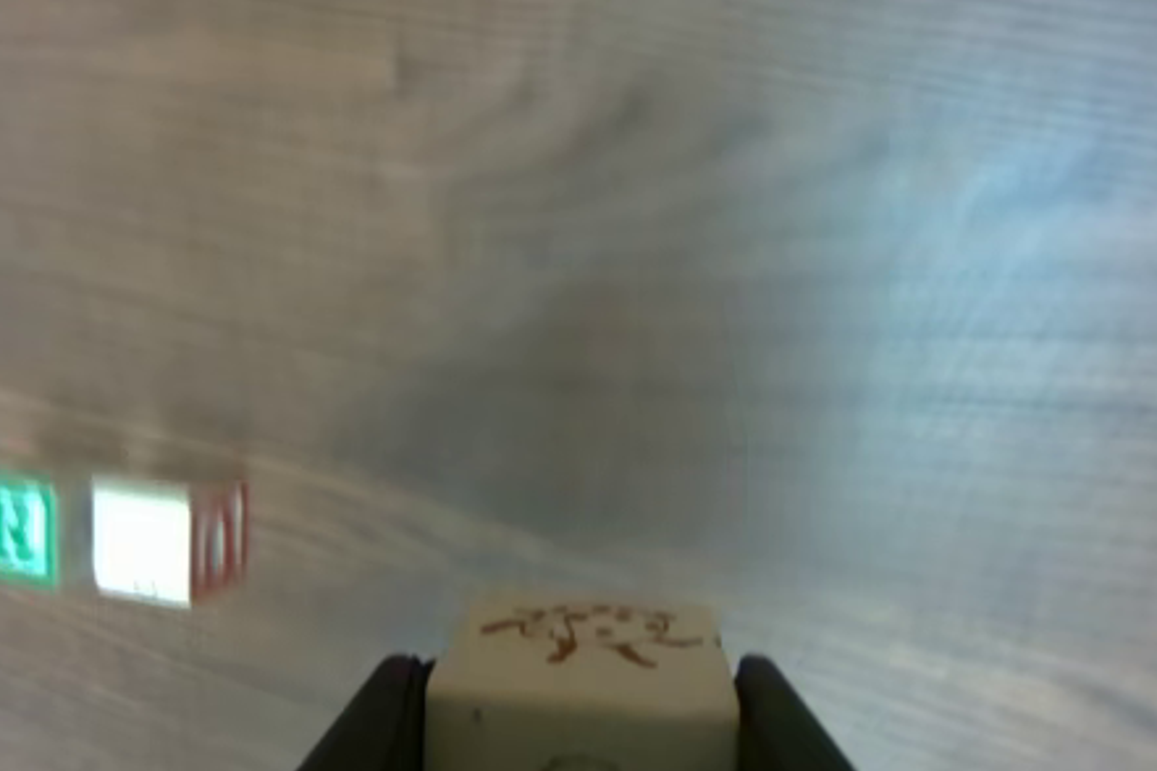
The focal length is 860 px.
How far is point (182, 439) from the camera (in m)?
0.27
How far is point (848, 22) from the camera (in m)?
0.21
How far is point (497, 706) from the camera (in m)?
0.08
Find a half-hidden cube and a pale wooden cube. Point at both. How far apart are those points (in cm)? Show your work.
Half-hidden cube: pixel (171, 525), depth: about 23.5 cm
Pale wooden cube: pixel (581, 693), depth: about 8.2 cm
Difference across the image: about 10.9 cm
Depth difference = 23.5 - 8.2 = 15.3 cm
Total distance = sqrt(difference across the image^2 + depth difference^2) = sqrt(10.9^2 + 15.3^2) = 18.8 cm
